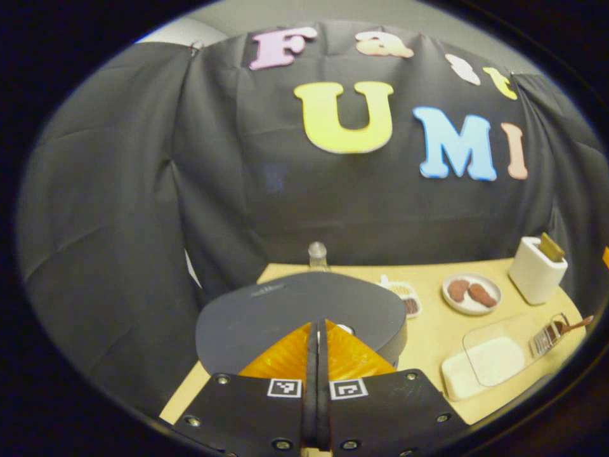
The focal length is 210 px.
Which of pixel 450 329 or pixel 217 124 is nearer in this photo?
pixel 450 329

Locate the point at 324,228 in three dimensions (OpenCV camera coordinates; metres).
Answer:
(0.073, 0.001, 0.740)

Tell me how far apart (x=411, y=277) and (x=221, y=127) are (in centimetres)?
91.3

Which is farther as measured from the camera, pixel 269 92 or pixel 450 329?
pixel 269 92

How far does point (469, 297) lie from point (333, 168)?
25.61 inches

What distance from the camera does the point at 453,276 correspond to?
0.52 m

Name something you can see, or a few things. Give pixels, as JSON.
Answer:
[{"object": "holder", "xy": [545, 339]}, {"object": "small pale button", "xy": [346, 328]}, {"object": "white rice container", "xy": [485, 368]}]

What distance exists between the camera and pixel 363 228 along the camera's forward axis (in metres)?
0.72

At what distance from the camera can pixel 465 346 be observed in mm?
274

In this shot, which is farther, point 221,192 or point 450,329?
point 221,192

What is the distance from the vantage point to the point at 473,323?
0.34 m

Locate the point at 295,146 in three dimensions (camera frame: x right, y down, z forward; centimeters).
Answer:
(-3.5, -31.5, 63.3)

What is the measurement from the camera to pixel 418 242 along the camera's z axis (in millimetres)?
712

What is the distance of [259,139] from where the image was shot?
635 mm

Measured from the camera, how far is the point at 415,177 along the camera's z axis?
0.62m

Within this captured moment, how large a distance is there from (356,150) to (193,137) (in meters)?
0.62

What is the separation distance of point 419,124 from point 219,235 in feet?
2.92

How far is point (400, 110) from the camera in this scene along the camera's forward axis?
531 mm
